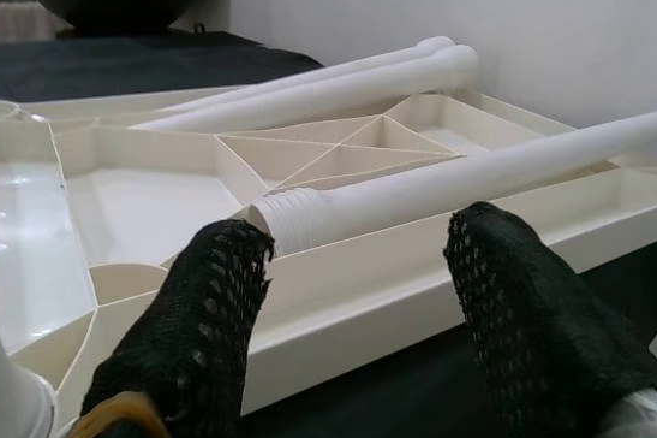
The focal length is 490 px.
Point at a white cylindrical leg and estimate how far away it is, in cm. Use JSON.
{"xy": [448, 69], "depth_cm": 50.5}
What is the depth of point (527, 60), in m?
0.53
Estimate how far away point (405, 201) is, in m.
0.26
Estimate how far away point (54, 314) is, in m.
0.22
